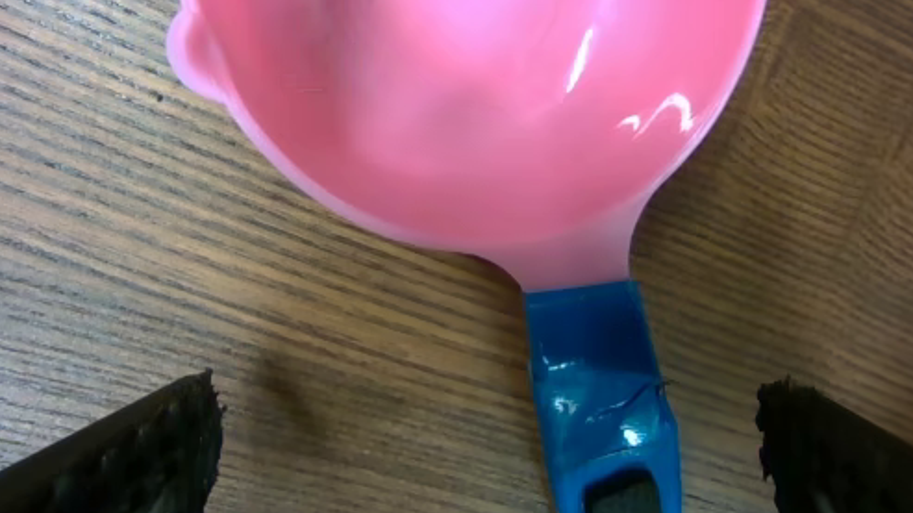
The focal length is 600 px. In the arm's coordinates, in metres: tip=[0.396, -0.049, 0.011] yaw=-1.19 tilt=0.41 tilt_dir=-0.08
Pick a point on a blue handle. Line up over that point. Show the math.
Blue handle: pixel (608, 425)
Spot straight below the gripper: (478, 365)
Offset right in the picture ≈ 0.018 m
Offset up in the picture ≈ -0.003 m
Picture right, in the arm's axes = (cos(yaw), sin(yaw)) = (cos(-1.19), sin(-1.19)) = (0.372, -0.928)
Picture up, in the arm's axes = (-sin(yaw), cos(yaw)) = (0.928, 0.372)
Move = offset right × picture right + offset up × picture up = 0.018 × (0.372, -0.928) + (-0.003) × (0.928, 0.372) = (0.004, -0.018) m
Target = tip + move = (0.396, -0.049) + (0.004, -0.018) = (0.400, -0.067) m
Distance to move = √(0.004² + (-0.018)²) = 0.018 m
Lined up to begin with (within 0.02 m)? 0.018 < 0.02, so yes
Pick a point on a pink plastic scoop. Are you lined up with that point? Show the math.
Pink plastic scoop: pixel (463, 30)
Spot straight below the gripper: (478, 365)
Offset right in the picture ≈ -0.004 m
Offset up in the picture ≈ 0.062 m
Picture right, in the arm's axes = (cos(yaw), sin(yaw)) = (cos(-1.19), sin(-1.19)) = (0.372, -0.928)
Picture up, in the arm's axes = (-sin(yaw), cos(yaw)) = (0.928, 0.372)
Move = offset right × picture right + offset up × picture up = -0.004 × (0.372, -0.928) + 0.062 × (0.928, 0.372) = (0.056, 0.027) m
Target = tip + move = (0.396, -0.049) + (0.056, 0.027) = (0.452, -0.022) m
Distance to move = √(0.056² + 0.027²) = 0.062 m
Lined up (within 0.02 m)? 0.062 ≥ 0.02, so no
